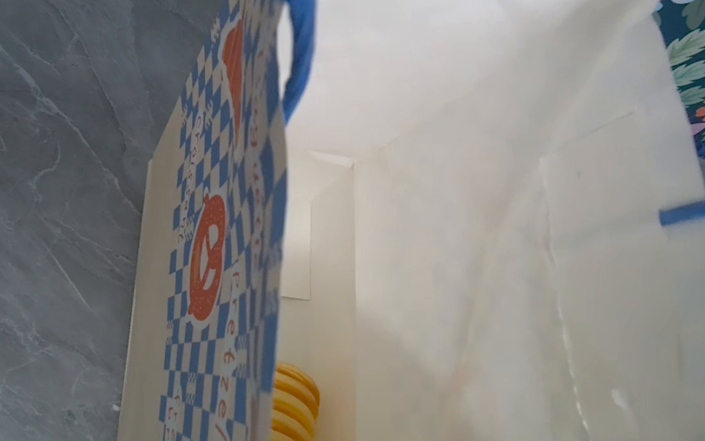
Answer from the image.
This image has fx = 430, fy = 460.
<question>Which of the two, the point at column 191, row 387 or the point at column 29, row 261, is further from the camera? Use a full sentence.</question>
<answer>When the point at column 191, row 387 and the point at column 29, row 261 are compared by camera distance, the farther is the point at column 29, row 261.</answer>
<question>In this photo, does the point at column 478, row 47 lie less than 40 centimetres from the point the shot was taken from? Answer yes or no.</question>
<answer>yes</answer>
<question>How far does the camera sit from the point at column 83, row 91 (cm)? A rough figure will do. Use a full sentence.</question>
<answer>The point at column 83, row 91 appears at a camera distance of 34 centimetres.</answer>
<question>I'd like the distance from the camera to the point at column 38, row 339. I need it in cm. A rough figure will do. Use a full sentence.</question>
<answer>The point at column 38, row 339 has a depth from the camera of 27 centimetres.</answer>
